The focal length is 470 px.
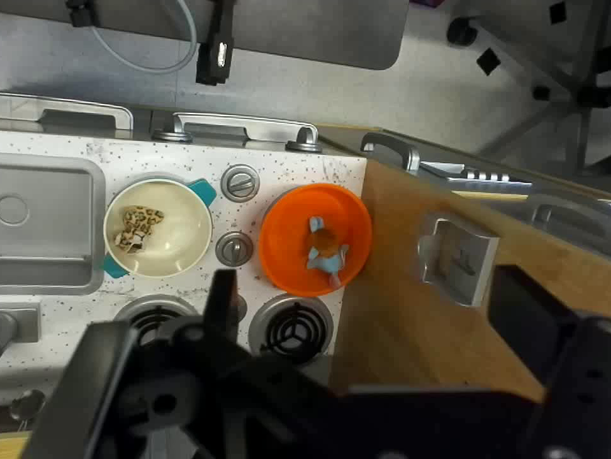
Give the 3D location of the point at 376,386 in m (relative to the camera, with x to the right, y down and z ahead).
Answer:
(0.093, 0.206, 0.618)

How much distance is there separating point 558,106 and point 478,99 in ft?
0.643

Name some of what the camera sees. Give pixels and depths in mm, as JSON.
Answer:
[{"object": "wooden wall", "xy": [389, 287], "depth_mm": 595}, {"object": "stuffed toy", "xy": [326, 248], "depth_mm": 653}, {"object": "spotted toy", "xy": [139, 222], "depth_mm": 556}, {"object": "cream pot", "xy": [186, 227], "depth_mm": 589}, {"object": "orange bowl", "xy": [286, 233], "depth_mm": 643}]

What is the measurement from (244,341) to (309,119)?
2.157 feet

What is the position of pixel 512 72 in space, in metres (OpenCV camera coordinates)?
(0.565, -0.431, 1.306)

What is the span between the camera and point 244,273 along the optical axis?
67.6 centimetres

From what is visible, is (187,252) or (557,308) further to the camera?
(187,252)

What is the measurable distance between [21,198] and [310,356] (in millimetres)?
473

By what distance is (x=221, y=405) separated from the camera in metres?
0.095

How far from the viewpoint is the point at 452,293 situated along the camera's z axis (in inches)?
17.77

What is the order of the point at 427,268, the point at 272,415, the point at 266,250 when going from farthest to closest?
the point at 266,250, the point at 427,268, the point at 272,415

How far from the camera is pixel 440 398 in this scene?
0.095 metres

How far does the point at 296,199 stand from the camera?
621 mm

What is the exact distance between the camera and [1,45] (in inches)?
37.72

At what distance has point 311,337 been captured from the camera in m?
0.725

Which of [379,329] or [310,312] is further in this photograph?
[310,312]

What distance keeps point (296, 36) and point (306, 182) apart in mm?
251

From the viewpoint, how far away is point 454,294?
0.449m
